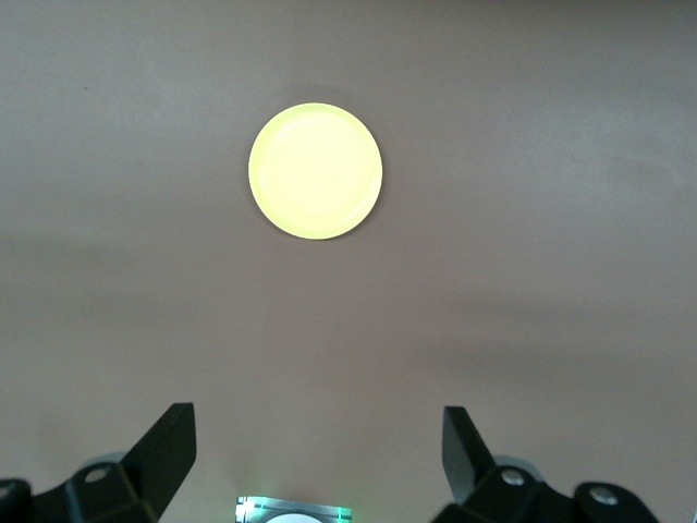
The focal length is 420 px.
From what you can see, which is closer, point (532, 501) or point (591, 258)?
point (532, 501)

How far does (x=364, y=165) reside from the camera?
0.594 m

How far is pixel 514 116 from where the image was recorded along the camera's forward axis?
58.2 centimetres

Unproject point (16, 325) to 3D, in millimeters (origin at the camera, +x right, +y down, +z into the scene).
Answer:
(-524, 97, 654)

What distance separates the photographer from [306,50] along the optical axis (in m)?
0.570

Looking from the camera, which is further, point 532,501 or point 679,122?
point 679,122

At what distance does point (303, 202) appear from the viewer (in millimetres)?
606

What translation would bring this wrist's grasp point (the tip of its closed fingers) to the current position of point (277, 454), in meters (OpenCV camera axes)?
(-0.111, 0.256, 0.527)

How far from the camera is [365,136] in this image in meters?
0.584

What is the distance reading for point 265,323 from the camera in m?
0.647

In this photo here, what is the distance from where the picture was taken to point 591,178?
59.6cm

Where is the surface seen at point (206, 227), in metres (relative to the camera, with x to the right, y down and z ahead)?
(-0.213, -0.053, 0.620)

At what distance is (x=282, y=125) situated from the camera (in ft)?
1.909

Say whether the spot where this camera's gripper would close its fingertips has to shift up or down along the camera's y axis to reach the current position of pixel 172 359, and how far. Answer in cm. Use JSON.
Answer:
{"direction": "down", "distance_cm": 9.1}

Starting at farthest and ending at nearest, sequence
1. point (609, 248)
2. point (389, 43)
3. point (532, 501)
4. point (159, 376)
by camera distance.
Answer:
point (159, 376)
point (609, 248)
point (389, 43)
point (532, 501)

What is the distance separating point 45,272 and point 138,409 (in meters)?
0.257

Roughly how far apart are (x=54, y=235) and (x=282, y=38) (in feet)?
1.452

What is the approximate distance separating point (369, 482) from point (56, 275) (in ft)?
1.955

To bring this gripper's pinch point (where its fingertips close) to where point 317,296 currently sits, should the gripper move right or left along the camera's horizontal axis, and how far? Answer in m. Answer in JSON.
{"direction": "left", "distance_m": 0.040}

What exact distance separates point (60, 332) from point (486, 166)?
696mm

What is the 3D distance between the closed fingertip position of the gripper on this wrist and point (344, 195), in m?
0.466

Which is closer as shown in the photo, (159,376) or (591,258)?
(591,258)

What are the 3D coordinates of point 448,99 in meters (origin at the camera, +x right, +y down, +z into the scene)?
(0.134, -0.226, 0.579)

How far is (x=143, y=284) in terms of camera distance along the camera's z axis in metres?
0.638

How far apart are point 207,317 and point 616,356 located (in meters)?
0.635

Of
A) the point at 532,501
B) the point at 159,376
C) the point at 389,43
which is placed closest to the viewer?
the point at 532,501

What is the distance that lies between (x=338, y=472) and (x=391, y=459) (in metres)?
0.092
